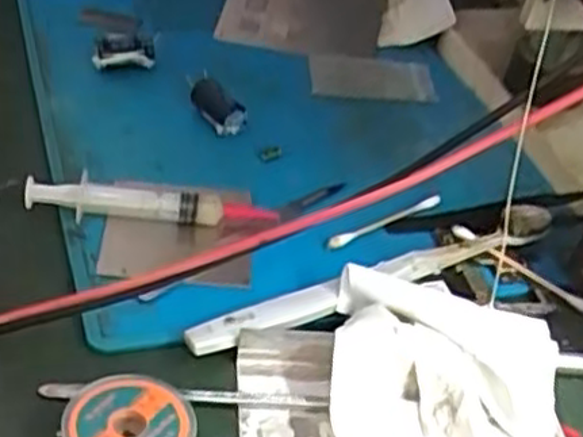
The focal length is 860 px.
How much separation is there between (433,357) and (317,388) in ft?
0.149

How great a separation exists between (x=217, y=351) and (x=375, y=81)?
0.721 ft

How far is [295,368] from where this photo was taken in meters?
0.339

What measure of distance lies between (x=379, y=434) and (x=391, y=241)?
114 mm

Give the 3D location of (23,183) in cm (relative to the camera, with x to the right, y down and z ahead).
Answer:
(-12.0, -1.6, 37.9)

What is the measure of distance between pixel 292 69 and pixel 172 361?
0.731 ft

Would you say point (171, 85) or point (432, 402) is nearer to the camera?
point (432, 402)

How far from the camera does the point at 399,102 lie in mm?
489

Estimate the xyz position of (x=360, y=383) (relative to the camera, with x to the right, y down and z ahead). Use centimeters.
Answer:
(2.6, 6.2, 32.6)

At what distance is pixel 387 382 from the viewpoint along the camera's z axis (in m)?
0.328

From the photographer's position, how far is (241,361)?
1.094 feet

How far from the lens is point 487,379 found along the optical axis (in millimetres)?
330

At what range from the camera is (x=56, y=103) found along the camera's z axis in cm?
46.9

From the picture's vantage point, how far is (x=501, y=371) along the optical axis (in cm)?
33.4

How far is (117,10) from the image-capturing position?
533 mm

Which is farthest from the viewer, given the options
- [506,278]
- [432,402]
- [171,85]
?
[171,85]

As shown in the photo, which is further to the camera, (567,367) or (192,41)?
(192,41)

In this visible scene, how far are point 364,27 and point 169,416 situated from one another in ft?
1.010

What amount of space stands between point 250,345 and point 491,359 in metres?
0.092

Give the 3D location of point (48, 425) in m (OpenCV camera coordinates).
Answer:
(-0.088, 0.075, 0.302)

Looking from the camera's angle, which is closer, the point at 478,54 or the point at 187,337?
the point at 187,337

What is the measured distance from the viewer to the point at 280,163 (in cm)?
43.7

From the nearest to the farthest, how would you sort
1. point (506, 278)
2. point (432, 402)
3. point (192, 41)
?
point (432, 402), point (506, 278), point (192, 41)
